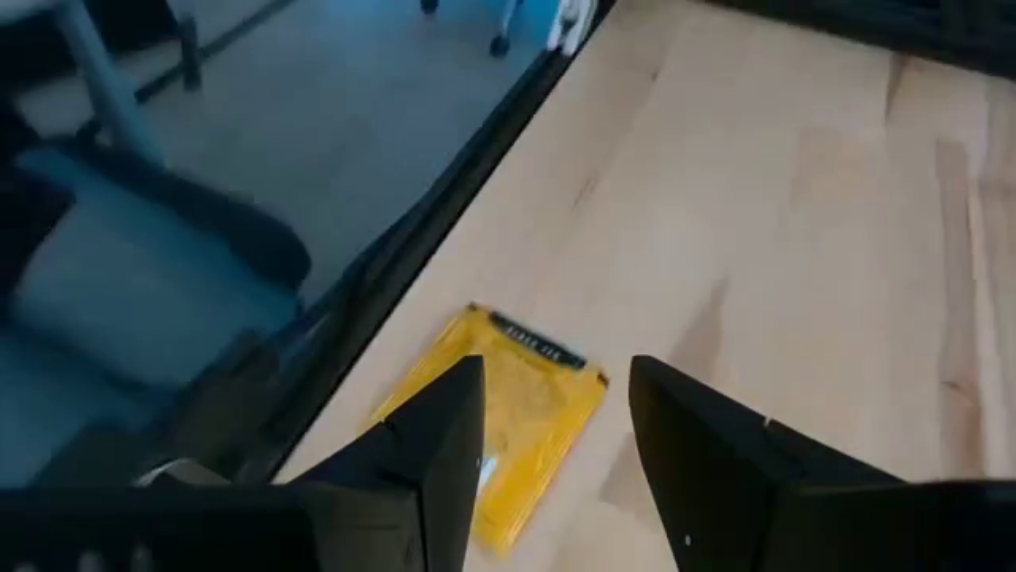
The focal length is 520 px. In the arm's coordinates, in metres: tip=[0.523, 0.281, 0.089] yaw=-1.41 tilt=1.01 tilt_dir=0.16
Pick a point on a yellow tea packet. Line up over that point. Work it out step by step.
Yellow tea packet: pixel (507, 417)
Where the gripper would land: (549, 484)
Offset right in the picture ~ -0.014 m
Offset up in the picture ~ 0.022 m
Picture right, in the arm's axes = (cos(yaw), sin(yaw)) = (cos(-1.41), sin(-1.41)) = (0.160, -0.987)
Picture up, in the arm's axes = (-sin(yaw), cos(yaw)) = (0.987, 0.160)
Move = offset right * picture right + offset up * picture up = -0.014 * (0.160, -0.987) + 0.022 * (0.987, 0.160) = (0.019, 0.017) m
Goal = tip + move = (0.523, 0.281) + (0.019, 0.017) = (0.542, 0.298) m
Distance to move = sqrt(0.019**2 + 0.017**2) = 0.025 m
Lined up before the move (within 0.02 m)? 0.025 >= 0.02, so no
